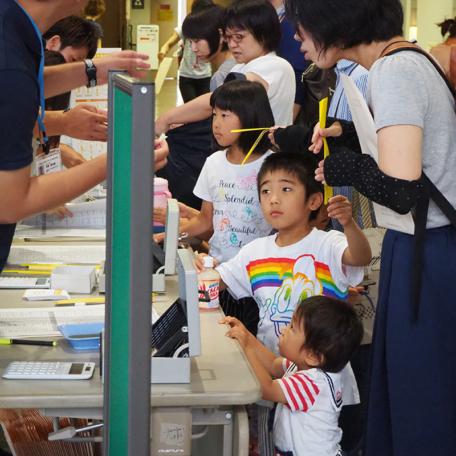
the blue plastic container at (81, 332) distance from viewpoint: 193 cm.
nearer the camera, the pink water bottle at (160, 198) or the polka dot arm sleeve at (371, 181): The polka dot arm sleeve.
